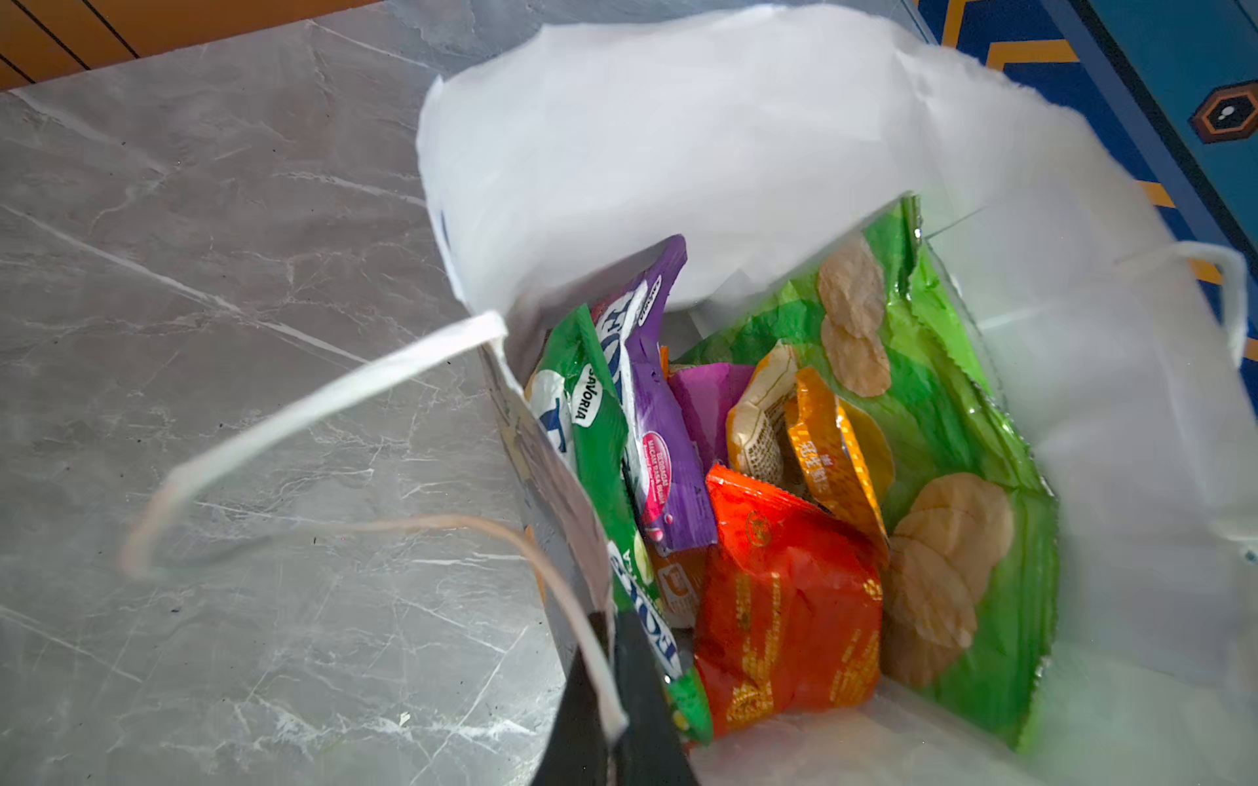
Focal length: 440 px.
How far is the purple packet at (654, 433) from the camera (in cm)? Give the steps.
Actual size ≈ 10.8 cm
Edges: (637, 276), (668, 552)
Size in pixels = √((668 - 637)² + (552 - 276)²) = 278 px
Distance from the camera = focal length × actual size / size in pixels = 440 × 10.8 / 278 = 17.1 cm
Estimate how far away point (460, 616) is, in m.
0.305
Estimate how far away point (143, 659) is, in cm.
27.3
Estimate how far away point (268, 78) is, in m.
0.359
